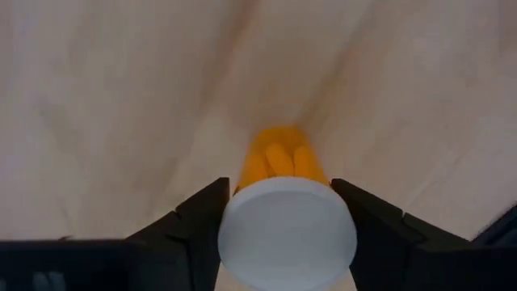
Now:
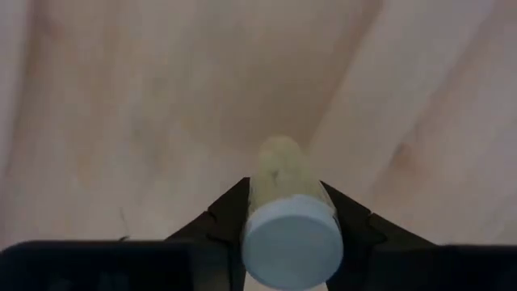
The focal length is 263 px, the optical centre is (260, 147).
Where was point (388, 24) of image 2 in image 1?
[265, 26]
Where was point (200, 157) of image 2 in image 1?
[98, 136]
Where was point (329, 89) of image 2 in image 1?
[211, 84]
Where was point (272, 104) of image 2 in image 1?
[159, 94]
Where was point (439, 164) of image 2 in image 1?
[325, 162]
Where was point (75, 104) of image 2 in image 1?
out of view
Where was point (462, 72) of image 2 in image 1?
[342, 77]
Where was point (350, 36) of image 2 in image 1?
[228, 36]
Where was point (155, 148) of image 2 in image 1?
[57, 125]
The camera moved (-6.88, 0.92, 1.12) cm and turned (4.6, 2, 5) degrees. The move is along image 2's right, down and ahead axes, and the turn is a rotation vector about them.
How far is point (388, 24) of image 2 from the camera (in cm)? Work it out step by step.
In image 1: (265, 26)
Lens distortion: small
Without the rotation = (265, 26) rotated by (-4.6, -2, -5) degrees = (246, 51)
Disparity in x = 246 − 388 = -142 px
Pixels from centre = 246 − 260 = -14 px
Depth = (focal length × move right − pixels from centre × move ahead) ÷ disparity = (263 × (-6.88) − (-14) × 1.12) ÷ (-142) = (-1809.44 − (-15.68)) ÷ (-142) = -1793.76 ÷ (-142) = 12.6 cm
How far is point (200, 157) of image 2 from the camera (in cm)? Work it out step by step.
In image 1: (98, 136)
Lens distortion: small
Without the rotation = (98, 136) rotated by (-4.6, -2, -5) degrees = (85, 172)
Disparity in x = 85 − 200 = -115 px
Pixels from centre = 85 − 260 = -175 px
Depth = (focal length × move right − pixels from centre × move ahead) ÷ disparity = (263 × (-6.88) − (-175) × 1.12) ÷ (-115) = (-1809.44 − (-196)) ÷ (-115) = -1613.44 ÷ (-115) = 14.0 cm
